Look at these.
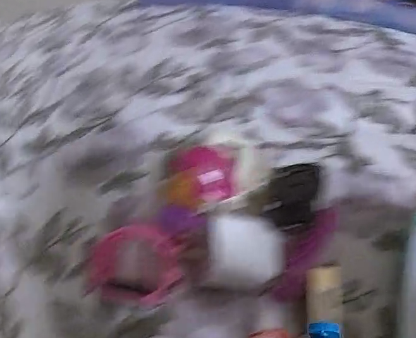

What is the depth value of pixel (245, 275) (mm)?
Around 219 millimetres
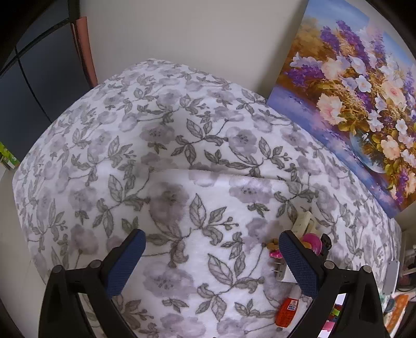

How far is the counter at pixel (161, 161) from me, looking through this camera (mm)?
Around 264 millimetres
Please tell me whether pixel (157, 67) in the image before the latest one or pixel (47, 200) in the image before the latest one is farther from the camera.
Pixel (157, 67) in the image before the latest one
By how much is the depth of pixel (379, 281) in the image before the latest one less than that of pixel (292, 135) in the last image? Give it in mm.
101 millimetres
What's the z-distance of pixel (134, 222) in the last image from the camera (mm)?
Around 216 millimetres
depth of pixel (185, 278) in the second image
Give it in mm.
Around 192 millimetres
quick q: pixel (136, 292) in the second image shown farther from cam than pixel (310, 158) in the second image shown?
Nope
